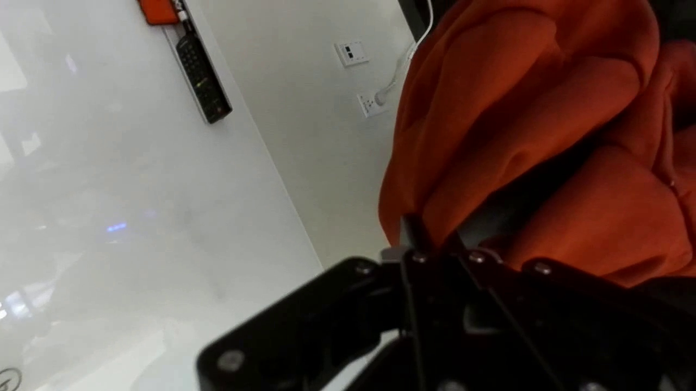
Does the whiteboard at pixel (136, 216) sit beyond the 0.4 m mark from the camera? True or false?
True
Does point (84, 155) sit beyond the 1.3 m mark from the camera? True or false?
False
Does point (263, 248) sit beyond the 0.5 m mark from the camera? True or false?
True
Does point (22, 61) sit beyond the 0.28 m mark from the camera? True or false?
True
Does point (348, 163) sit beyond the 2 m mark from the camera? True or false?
False
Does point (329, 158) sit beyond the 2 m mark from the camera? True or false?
False
